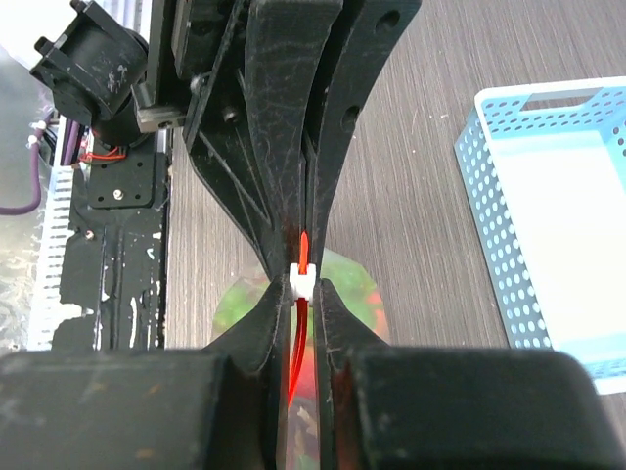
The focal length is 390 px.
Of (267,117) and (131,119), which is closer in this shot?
(267,117)

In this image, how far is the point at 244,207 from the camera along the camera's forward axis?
6.63 inches

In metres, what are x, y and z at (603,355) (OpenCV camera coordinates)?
(0.307, 0.121, 0.394)

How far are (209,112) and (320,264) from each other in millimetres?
73

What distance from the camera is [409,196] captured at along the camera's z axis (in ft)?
1.456

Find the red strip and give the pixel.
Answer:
(295, 350)

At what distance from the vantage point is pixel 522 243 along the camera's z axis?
1.126ft

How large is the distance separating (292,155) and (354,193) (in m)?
0.322

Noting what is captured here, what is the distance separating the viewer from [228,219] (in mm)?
427

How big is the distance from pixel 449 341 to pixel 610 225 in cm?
24.1

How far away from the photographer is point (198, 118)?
140 millimetres

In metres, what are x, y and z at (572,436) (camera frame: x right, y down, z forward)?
(0.021, 0.016, 0.030)

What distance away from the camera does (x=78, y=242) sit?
1.342 ft

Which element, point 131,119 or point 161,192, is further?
point 161,192

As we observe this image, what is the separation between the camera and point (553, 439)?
0.030 metres

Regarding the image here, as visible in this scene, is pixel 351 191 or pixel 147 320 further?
pixel 351 191

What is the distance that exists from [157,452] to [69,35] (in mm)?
376

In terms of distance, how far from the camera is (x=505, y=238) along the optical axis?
0.371m
